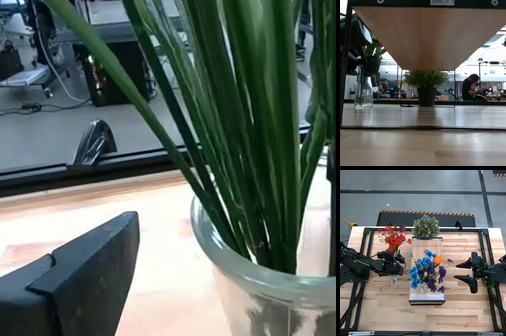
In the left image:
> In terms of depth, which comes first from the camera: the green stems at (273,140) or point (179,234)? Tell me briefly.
The green stems at (273,140) is in front.
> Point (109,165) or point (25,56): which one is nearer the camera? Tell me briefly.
Point (109,165) is closer to the camera.
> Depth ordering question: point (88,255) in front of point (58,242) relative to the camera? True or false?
true
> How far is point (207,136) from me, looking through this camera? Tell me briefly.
It's 7.2 cm away.
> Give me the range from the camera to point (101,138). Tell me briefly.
Around 35.6 cm.
